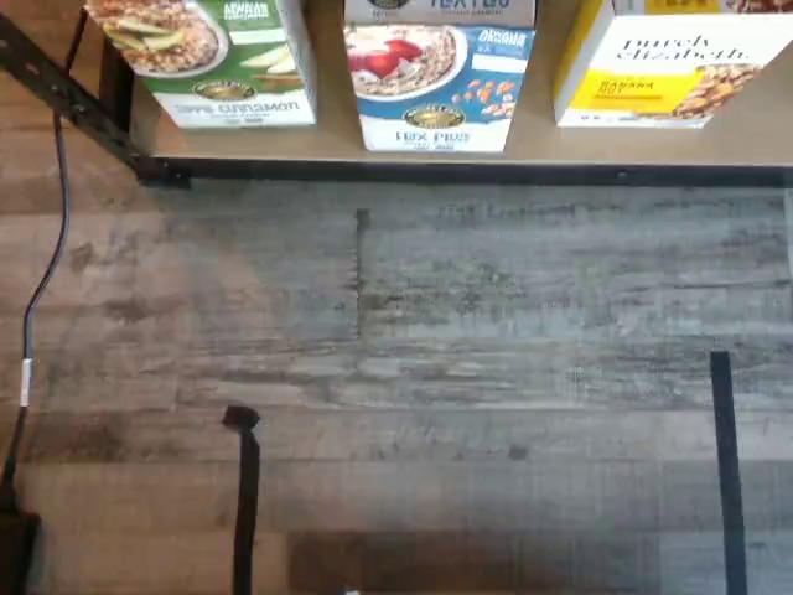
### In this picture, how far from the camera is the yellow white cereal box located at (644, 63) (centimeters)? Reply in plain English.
Relative to the camera, the yellow white cereal box located at (644, 63) sits at a depth of 53.9 cm.

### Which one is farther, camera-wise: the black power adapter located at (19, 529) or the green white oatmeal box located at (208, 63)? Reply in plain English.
Of the black power adapter located at (19, 529) and the green white oatmeal box located at (208, 63), the camera is farther from the black power adapter.

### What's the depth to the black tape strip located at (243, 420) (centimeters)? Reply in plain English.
In camera coordinates, the black tape strip located at (243, 420) has a depth of 73.3 cm.

